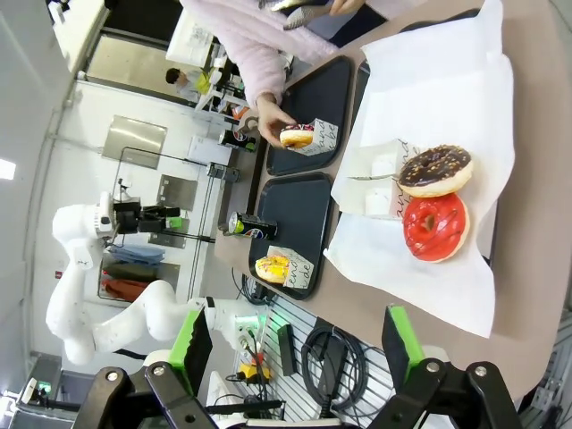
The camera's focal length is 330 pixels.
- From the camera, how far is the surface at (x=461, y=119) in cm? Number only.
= 35.2
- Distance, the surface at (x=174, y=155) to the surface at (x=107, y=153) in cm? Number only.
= 81.3
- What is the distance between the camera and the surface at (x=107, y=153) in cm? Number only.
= 337.3
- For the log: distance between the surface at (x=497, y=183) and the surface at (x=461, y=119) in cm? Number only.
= 10.5
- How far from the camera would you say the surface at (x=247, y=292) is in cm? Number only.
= 102.7
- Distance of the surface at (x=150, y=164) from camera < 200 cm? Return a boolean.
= False
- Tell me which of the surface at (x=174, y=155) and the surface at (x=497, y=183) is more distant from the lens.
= surface at (x=174, y=155)
